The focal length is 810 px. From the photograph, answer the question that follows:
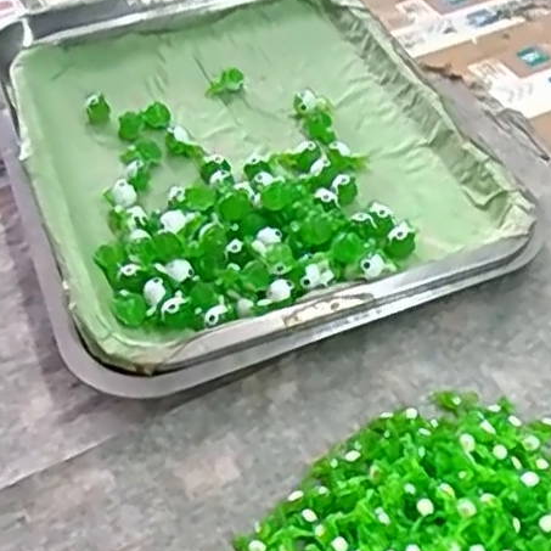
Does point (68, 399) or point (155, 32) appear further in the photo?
point (155, 32)

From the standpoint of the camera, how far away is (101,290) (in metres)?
0.406

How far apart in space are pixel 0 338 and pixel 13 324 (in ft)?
0.037

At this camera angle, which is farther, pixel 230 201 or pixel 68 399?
pixel 230 201

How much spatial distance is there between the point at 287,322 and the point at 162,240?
0.083 meters

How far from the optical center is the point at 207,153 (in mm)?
496

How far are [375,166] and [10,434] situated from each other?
9.90 inches

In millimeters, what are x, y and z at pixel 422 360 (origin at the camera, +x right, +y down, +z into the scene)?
(73, 42, 401)

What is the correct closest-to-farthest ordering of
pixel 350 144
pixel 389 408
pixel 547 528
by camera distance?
1. pixel 547 528
2. pixel 389 408
3. pixel 350 144

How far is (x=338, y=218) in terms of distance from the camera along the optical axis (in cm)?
43.4

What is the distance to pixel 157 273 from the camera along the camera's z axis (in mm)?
413

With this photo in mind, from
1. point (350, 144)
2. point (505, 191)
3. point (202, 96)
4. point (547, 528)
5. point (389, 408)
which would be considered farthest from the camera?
point (202, 96)

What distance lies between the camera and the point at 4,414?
384mm

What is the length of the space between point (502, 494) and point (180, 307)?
175 mm

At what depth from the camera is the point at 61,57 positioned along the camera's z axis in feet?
1.817

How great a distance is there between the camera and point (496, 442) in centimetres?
34.9

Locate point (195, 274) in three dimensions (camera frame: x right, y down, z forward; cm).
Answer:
(-4.1, -0.1, 41.7)

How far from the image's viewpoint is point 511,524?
1.049 feet

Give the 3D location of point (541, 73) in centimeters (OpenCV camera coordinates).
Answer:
(18.5, -14.0, 55.6)

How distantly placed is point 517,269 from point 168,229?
18.7 centimetres

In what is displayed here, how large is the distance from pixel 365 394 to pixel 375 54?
9.96 inches

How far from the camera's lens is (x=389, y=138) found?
1.636ft

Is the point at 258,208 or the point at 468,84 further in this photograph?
the point at 468,84
